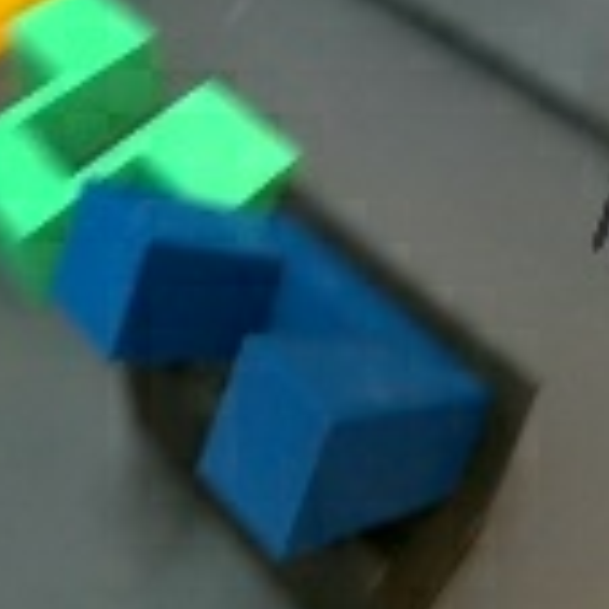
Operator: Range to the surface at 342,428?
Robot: about 8.2 inches
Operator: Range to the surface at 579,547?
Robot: about 11.3 inches
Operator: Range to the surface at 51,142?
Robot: about 15.4 inches
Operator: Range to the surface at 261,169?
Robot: about 13.9 inches
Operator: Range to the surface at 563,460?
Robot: about 12.0 inches
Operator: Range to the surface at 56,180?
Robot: about 13.9 inches
